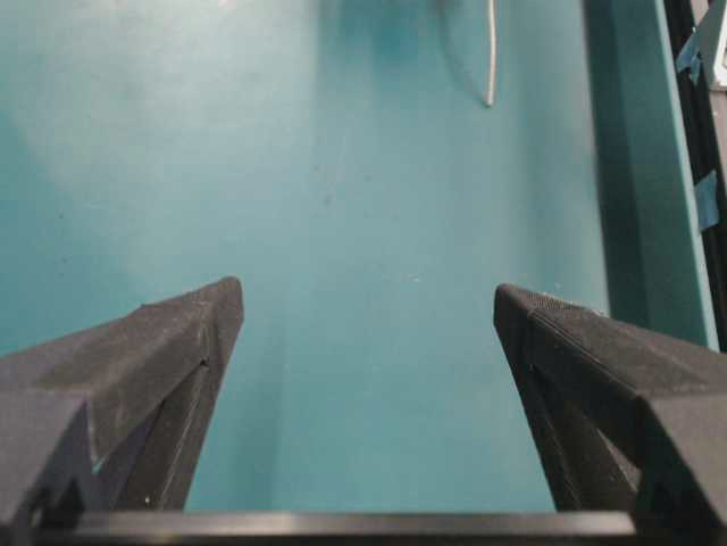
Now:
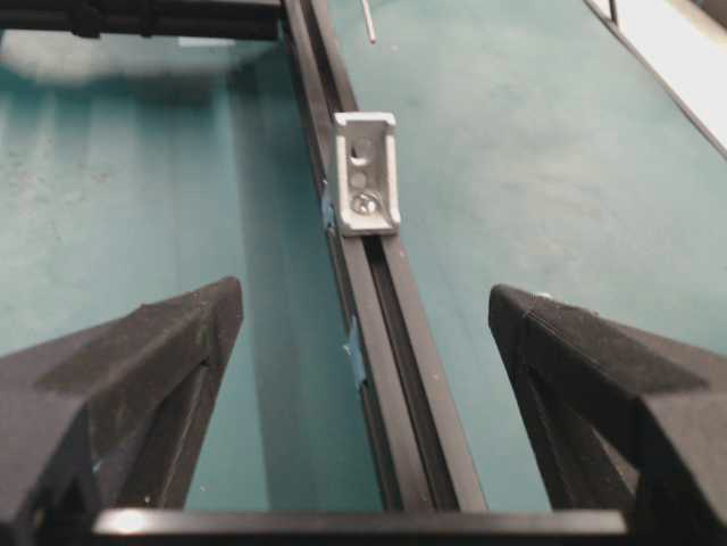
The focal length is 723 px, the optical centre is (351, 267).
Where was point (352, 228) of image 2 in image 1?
[720, 84]
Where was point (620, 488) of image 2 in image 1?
on the gripper
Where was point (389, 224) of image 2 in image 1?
out of view
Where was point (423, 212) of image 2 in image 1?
out of view
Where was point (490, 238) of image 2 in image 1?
out of view
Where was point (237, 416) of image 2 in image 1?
[585, 232]
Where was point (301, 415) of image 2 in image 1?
[637, 239]
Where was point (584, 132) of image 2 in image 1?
out of view
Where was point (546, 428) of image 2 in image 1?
on the gripper
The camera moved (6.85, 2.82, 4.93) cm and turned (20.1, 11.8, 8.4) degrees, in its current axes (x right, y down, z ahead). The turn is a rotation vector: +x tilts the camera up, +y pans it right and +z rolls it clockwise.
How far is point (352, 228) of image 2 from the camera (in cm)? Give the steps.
Same point in image 1: (720, 84)
Lens distortion: small
Without the rotation = (720, 84) rotated by (-20.1, -11.8, -8.4) degrees = (529, 309)
Shift in x = 529 - 352 = 177 px
Pixels from centre = 529 - 351 = 178 px
Depth = (focal length · move right - pixels from centre · move ahead) / shift = (723 · 6.85 - 178 · 4.93) / 177 = (4952.55 - 877.54) / 177 = 4075.01 / 177 = 23.0 cm
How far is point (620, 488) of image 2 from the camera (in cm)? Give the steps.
Same point in image 1: it moves with the camera, so can't triangulate
Estimated depth ≈ 12.5 cm
